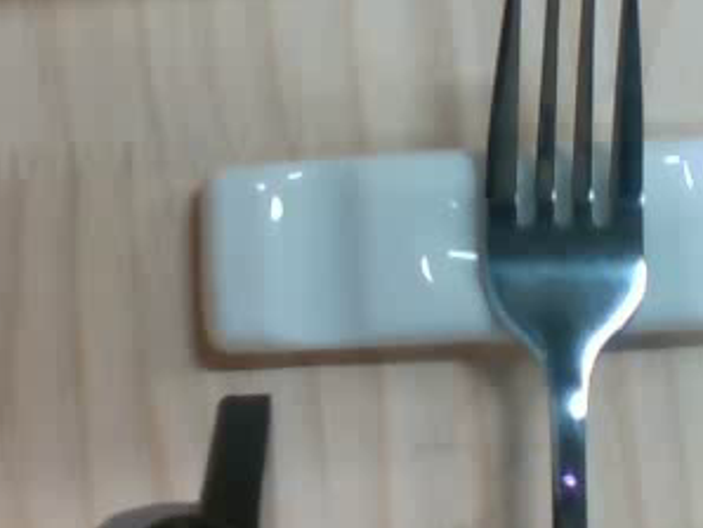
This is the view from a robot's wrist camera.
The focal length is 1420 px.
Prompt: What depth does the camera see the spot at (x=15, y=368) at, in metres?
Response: ~0.262m

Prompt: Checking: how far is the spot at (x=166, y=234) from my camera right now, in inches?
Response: ~10.4in

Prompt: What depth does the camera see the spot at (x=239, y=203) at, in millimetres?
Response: ~253mm

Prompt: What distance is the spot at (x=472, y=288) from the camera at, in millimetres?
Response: ~248mm

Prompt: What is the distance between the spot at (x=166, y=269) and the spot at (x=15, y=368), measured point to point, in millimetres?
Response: ~33mm

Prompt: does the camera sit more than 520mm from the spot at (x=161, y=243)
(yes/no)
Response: no

